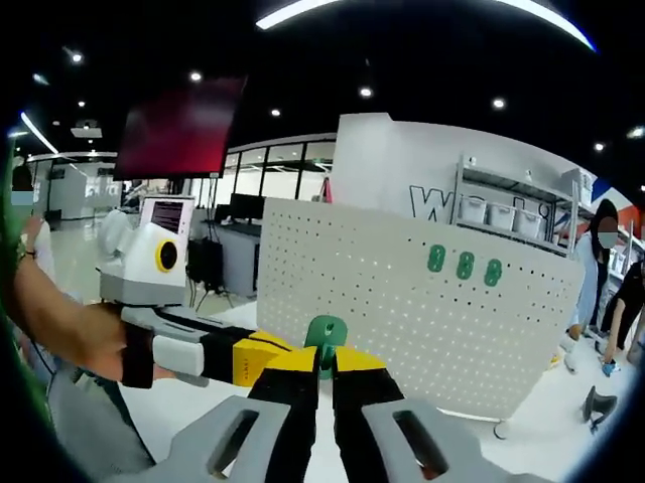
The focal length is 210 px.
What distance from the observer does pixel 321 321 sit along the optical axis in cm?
12.4

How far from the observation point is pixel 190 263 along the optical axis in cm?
235.7

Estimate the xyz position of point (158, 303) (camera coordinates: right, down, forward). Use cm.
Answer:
(-13.0, 4.3, 12.4)

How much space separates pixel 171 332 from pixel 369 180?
2.74 metres

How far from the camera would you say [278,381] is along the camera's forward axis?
0.07 meters

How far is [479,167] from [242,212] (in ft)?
9.52

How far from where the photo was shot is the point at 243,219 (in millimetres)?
2860

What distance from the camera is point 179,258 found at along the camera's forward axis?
150 millimetres

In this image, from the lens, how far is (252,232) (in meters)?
2.28

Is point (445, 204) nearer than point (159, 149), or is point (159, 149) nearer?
point (159, 149)

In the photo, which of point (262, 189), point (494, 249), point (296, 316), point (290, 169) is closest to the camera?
point (494, 249)

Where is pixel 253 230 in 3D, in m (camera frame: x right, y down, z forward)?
(-0.864, -0.211, 2.438)

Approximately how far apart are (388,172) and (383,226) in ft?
8.37

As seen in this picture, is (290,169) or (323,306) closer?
(323,306)

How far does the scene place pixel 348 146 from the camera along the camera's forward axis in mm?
2664

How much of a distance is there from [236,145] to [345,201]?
12.519 feet

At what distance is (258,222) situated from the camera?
2959mm
